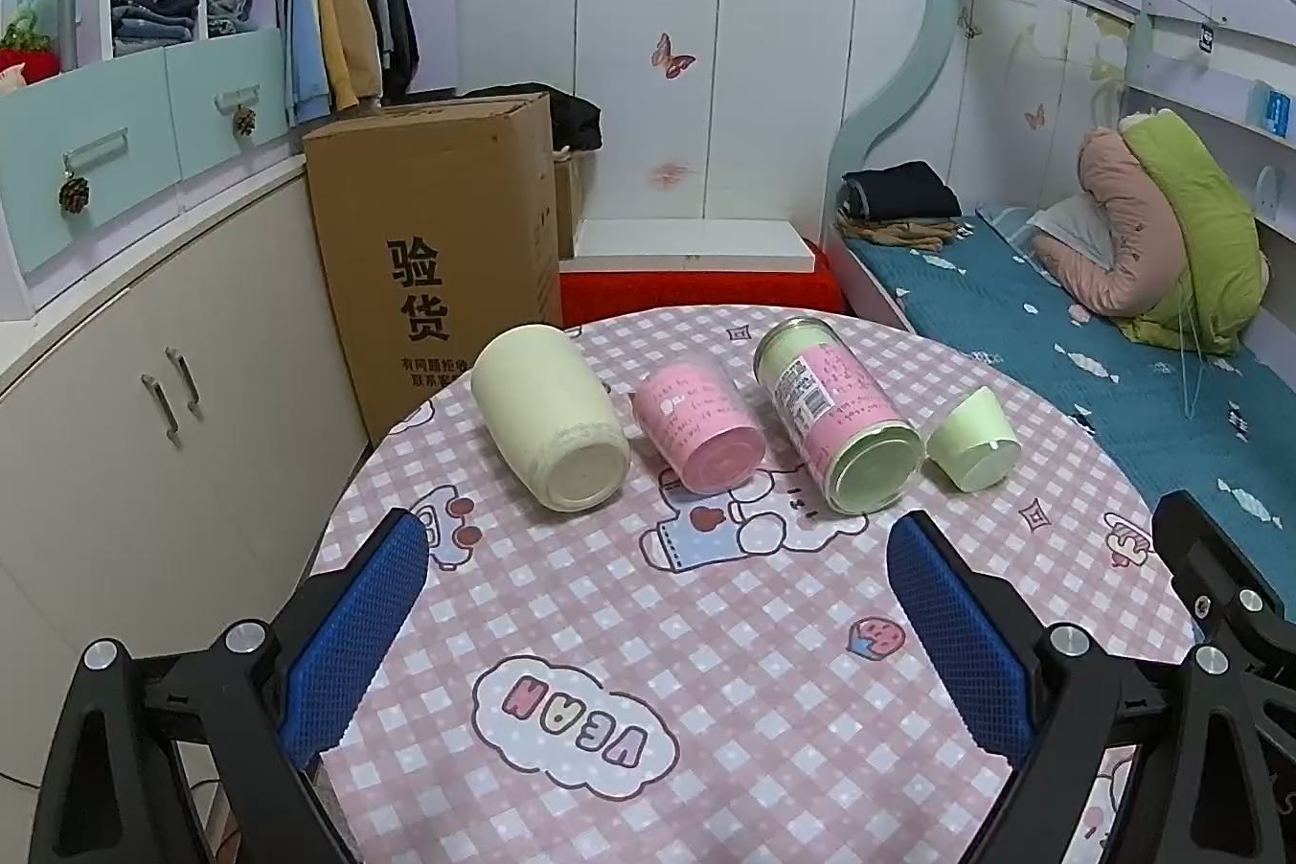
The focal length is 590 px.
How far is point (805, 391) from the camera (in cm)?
35.8
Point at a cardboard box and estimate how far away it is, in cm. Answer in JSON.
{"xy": [430, 202], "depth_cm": 99.7}
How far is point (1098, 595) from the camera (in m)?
0.262
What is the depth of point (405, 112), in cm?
106.2
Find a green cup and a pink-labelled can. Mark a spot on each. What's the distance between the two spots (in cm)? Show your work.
Green cup: at (979, 449), depth ≈ 32.7 cm
Pink-labelled can: at (692, 410), depth ≈ 34.4 cm
Difference in the image plane ≈ 18.4 cm
Depth difference = 34.4 − 32.7 = 1.7 cm
Distance = √(difference in the image plane² + depth difference²) = √(18.4² + 1.7²) = 18.5 cm
